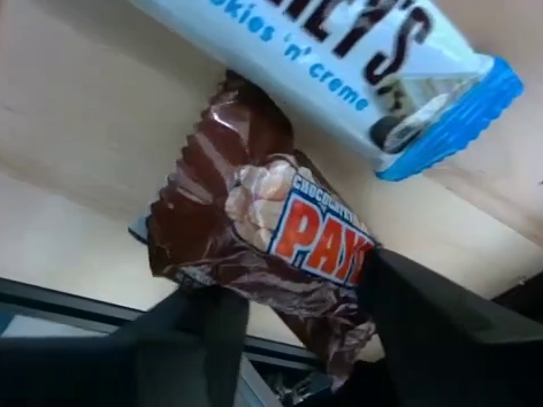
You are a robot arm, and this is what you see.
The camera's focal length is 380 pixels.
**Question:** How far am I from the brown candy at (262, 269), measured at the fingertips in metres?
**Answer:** 0.034 m

